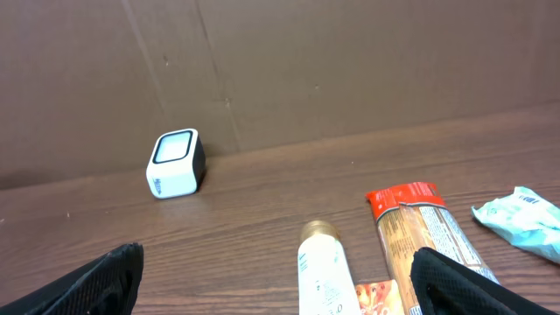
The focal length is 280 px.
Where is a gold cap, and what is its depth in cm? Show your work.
Position in the image: (318, 227)
Endpoints: (301, 232), (336, 229)
Apparent size = sqrt((336 - 301)**2 + (232 - 229)**2) = 35 px
Real size ~ 3.7 cm
Depth = focal length * real size / apparent size = 280 * 3.7 / 35 = 29.6 cm
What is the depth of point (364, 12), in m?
0.507
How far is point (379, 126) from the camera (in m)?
0.602
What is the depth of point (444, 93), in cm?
56.0
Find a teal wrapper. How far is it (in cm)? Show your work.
Position in the image: (520, 215)
Endpoints: (511, 242), (541, 197)
Apparent size = sqrt((541 - 511)**2 + (242 - 197)**2) = 54 px
Real size ~ 5.4 cm
Depth = focal length * real size / apparent size = 280 * 5.4 / 54 = 28.0 cm
